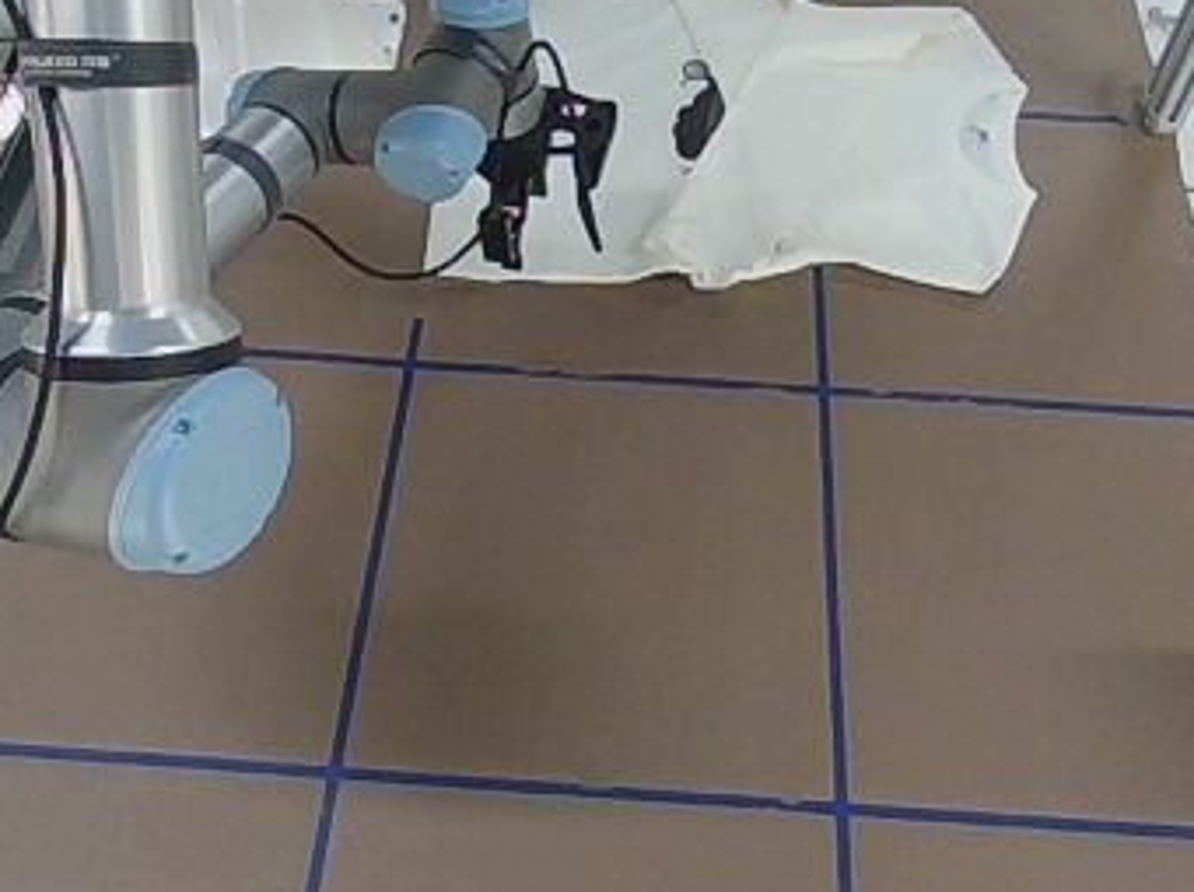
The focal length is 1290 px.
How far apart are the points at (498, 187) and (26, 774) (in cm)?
62.4
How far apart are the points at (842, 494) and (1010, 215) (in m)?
0.40
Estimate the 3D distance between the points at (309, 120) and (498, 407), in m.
0.34
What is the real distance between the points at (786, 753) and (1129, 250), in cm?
67.1
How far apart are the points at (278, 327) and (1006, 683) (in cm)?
74.7
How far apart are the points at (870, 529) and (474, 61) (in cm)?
52.8
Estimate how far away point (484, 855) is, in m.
0.98
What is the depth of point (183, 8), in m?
0.66
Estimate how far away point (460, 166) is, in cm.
96.4
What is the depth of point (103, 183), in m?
0.66
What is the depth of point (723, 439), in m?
1.20
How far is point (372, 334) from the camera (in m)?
1.27
